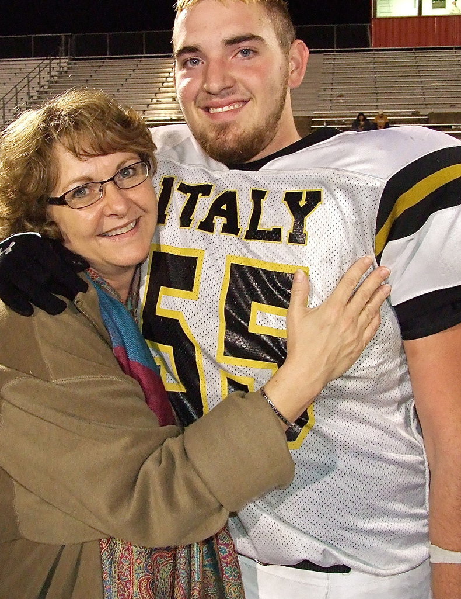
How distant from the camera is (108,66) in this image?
15733mm

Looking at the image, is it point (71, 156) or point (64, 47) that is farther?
point (64, 47)

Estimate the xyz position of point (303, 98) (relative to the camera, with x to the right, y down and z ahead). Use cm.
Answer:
(165, -453, 1396)

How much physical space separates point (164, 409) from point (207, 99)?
0.70 meters

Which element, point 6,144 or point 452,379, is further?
point 6,144

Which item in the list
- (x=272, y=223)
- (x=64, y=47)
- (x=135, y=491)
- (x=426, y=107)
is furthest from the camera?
(x=64, y=47)

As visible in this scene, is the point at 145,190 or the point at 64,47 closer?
the point at 145,190

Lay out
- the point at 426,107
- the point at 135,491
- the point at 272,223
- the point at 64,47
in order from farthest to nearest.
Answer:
the point at 64,47 > the point at 426,107 > the point at 272,223 > the point at 135,491

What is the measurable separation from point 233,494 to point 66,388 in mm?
357

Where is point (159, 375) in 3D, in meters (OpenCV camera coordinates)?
(-0.16, 0.17, 1.38)

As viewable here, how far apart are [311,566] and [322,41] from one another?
15874mm

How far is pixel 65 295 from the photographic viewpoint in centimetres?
127

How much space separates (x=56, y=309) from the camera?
1.21 metres

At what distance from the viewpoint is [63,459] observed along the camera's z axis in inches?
43.7

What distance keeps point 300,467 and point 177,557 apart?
1.08ft

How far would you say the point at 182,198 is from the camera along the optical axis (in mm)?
1471

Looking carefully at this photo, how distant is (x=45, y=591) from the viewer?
1211 millimetres

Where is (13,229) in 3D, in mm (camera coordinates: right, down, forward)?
(-521, -167, 1495)

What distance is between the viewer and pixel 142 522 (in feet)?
3.63

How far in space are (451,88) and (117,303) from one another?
549 inches

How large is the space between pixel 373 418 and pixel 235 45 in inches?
34.4

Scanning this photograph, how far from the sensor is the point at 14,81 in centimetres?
1557

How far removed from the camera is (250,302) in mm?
1335
